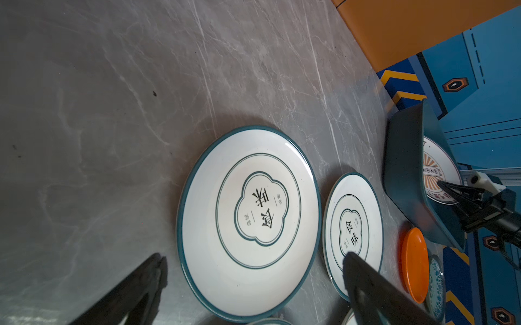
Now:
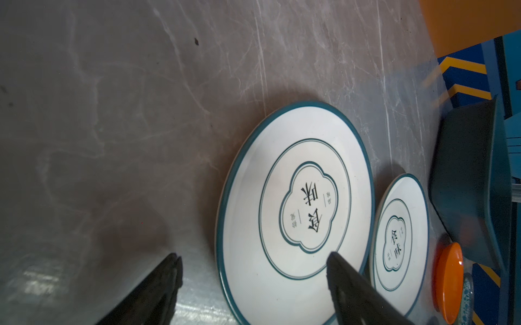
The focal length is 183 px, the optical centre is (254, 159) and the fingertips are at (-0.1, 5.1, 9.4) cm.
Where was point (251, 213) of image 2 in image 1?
[208, 217]
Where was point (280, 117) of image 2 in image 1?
[225, 140]
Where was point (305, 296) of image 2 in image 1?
[263, 282]
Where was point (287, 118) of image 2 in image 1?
[232, 140]
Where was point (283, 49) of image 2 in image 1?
[228, 87]
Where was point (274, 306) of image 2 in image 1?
[235, 291]
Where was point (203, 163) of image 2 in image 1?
[166, 182]
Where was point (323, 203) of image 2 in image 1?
[274, 204]
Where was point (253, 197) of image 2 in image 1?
[209, 204]
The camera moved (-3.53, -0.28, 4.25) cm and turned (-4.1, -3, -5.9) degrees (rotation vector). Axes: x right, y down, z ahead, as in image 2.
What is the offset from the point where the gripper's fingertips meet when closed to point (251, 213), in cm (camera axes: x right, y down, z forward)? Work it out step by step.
Same point in image 1: (208, 217)
Lens distortion: small
With the camera's turn undone = (208, 217) rotated by (4.1, 3, 5.9) degrees = (214, 198)
Disparity in x = 214 - 251 = -37 px
Pixels from centre = 214 - 254 = -40 px
Depth = (focal length * move right - pixels from centre * move ahead) / disparity = (183 * (-3.53) - (-40) * 4.25) / (-37) = (-645.99 - (-170)) / (-37) = -475.99 / (-37) = 12.9 cm
Right of the camera ≈ -0.2 cm
Down from the camera ≈ 3.6 cm
Offset = (right, down, depth) - fingertips = (-0.2, 3.6, 12.9) - (-0.1, 5.1, 9.4) = (-0.1, -1.5, 3.5) cm
Would closing now pinch that exact spot? no
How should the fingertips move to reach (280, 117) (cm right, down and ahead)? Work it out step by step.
Same point in image 1: (225, 140)
Lens distortion: small
With the camera's turn undone = (225, 140) rotated by (4.1, 3, 5.9) degrees = (237, 124)
Disparity in x = 237 - 280 = -43 px
Pixels from centre = 237 - 254 = -17 px
Depth = (focal length * move right - pixels from centre * move ahead) / disparity = (183 * (-3.53) - (-17) * 4.25) / (-43) = (-645.99 - (-72.25)) / (-43) = -573.74 / (-43) = 13.3 cm
Right of the camera ≈ 1.9 cm
Down from the camera ≈ -2.9 cm
Offset = (right, down, depth) - fingertips = (1.9, -2.9, 13.3) - (-0.1, 5.1, 9.4) = (2.0, -8.0, 3.9) cm
Would closing now pinch that exact spot? no
